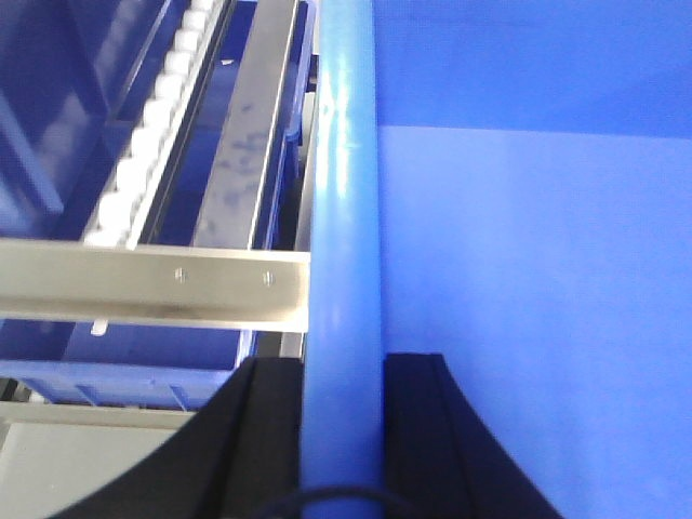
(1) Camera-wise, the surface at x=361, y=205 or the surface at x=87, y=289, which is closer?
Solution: the surface at x=361, y=205
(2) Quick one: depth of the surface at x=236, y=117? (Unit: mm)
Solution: 420 millimetres
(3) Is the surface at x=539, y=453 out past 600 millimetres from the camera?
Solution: no
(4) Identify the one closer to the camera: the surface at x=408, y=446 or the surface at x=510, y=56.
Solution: the surface at x=408, y=446
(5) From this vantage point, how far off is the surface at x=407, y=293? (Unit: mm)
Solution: 287 millimetres
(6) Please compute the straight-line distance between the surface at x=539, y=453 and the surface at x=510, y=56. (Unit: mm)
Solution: 193 millimetres
